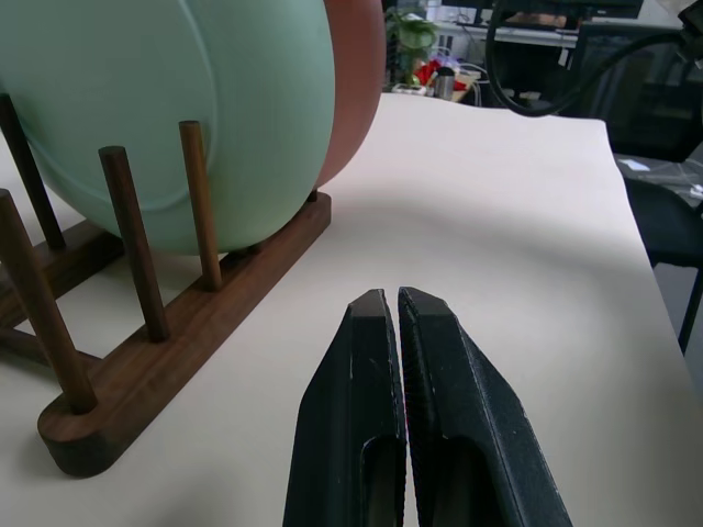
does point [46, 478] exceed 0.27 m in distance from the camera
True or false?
false

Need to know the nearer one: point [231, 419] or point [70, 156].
point [231, 419]

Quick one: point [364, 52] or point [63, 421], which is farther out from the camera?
point [364, 52]

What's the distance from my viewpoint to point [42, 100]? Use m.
0.190 m

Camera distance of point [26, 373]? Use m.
0.181 m

